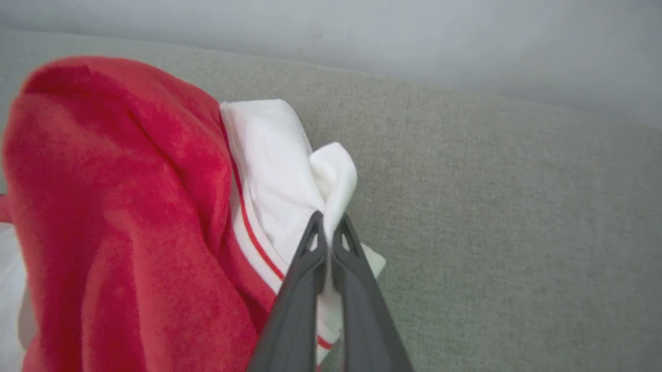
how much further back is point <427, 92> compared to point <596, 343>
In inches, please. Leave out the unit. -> 2.7
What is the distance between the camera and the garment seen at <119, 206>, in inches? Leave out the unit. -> 4.5
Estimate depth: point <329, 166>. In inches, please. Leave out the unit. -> 4.6
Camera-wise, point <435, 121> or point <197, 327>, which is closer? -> point <197, 327>
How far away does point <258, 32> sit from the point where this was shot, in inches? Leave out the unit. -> 11.8
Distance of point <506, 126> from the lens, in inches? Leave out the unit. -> 7.5
